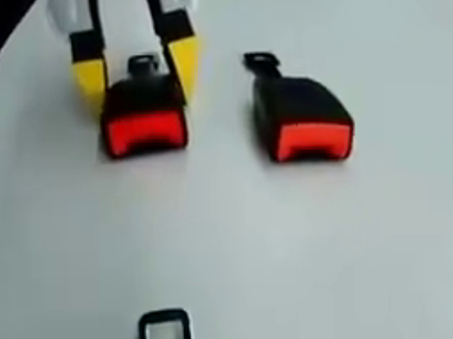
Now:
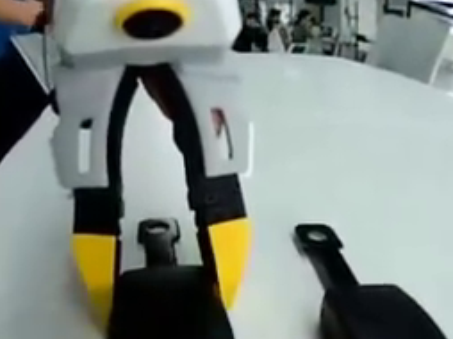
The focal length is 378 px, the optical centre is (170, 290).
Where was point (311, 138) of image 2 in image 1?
[275, 0]
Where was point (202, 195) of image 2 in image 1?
[163, 25]
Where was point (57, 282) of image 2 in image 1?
[62, 103]
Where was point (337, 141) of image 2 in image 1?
[299, 2]
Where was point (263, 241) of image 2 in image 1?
[218, 64]
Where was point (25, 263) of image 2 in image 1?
[36, 98]
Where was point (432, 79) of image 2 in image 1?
out of view
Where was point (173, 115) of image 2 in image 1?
out of view
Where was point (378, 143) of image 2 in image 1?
[339, 5]
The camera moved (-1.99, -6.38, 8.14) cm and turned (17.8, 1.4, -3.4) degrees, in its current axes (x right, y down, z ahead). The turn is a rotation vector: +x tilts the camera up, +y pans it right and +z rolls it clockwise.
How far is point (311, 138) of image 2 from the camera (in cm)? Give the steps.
Match in image 1: (275, 0)
Lens distortion: too large to triangulate
Depth ≈ 40.9 cm
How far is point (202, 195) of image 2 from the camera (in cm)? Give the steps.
Match in image 1: (163, 25)
Lens distortion: too large to triangulate
Depth ≈ 17.7 cm
